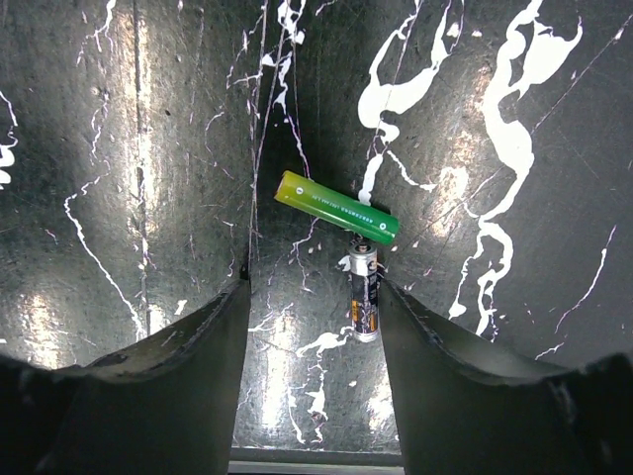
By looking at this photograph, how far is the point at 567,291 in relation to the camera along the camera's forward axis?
0.164 meters

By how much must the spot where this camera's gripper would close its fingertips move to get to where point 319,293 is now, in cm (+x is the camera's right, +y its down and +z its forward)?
(0.2, 0.1, 0.7)

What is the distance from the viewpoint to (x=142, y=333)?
0.160 m

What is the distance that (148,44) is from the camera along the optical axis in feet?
0.359

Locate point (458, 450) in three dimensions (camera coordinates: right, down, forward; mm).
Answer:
(25, 38, 70)

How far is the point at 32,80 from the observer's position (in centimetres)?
11.2

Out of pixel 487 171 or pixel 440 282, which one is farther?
pixel 440 282

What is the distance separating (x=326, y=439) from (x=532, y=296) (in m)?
0.125

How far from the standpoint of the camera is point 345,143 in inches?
5.00

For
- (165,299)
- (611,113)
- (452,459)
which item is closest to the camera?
(452,459)

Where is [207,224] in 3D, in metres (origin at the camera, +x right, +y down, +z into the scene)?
(-0.040, -0.006, 0.138)

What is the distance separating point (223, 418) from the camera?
0.352ft

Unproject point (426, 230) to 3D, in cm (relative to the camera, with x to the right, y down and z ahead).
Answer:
(4.0, -0.4, 14.5)

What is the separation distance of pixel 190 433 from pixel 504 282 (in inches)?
5.20

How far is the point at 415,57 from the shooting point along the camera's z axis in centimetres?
11.6

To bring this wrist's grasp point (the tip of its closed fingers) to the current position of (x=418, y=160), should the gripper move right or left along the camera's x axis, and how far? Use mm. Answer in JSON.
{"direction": "right", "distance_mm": 35}

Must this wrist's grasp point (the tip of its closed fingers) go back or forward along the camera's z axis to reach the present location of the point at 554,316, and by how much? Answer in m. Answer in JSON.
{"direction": "forward", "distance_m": 0.021}

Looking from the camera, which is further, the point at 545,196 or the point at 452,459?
the point at 545,196

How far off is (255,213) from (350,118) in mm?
46

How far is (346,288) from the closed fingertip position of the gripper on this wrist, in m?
0.014

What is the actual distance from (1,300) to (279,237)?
0.111 meters

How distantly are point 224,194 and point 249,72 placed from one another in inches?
1.59

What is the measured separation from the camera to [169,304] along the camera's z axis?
6.06 inches

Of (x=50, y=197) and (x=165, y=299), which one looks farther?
(x=165, y=299)

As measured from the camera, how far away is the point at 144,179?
12.9 cm

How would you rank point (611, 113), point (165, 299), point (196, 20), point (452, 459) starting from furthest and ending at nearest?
point (165, 299), point (611, 113), point (196, 20), point (452, 459)
